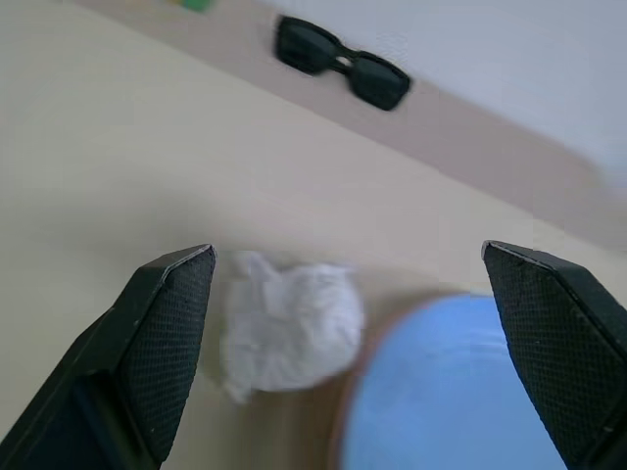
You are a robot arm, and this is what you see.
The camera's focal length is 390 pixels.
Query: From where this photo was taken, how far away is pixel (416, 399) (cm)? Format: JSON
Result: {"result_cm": 15.5}
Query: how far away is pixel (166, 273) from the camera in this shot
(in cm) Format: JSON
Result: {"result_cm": 7.5}
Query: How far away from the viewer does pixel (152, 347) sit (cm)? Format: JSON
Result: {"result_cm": 6.6}
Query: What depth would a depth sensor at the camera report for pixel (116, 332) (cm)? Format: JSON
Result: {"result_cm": 6.2}
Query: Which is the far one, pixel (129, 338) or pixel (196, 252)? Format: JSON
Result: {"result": "pixel (196, 252)"}
